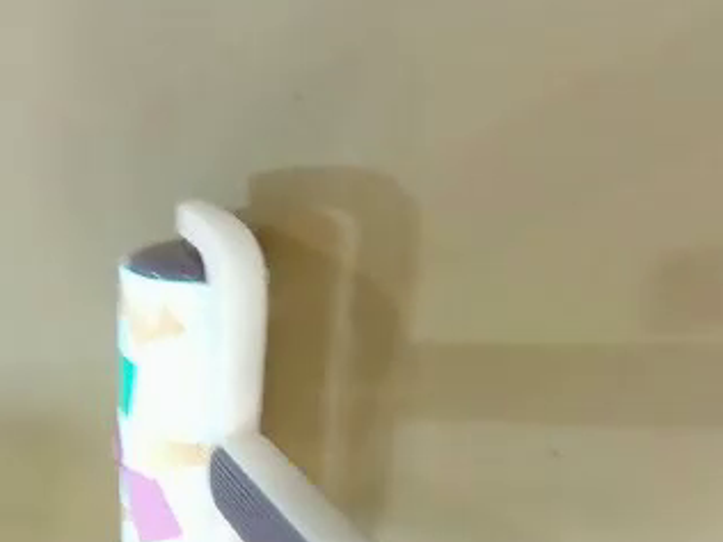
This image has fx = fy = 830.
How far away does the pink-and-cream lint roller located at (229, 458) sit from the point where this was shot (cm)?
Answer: 22.2 centimetres
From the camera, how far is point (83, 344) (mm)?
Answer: 316 millimetres
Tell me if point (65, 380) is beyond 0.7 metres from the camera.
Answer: no
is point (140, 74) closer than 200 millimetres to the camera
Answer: no
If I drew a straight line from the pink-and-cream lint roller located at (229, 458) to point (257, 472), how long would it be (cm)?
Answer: 1.2 centimetres
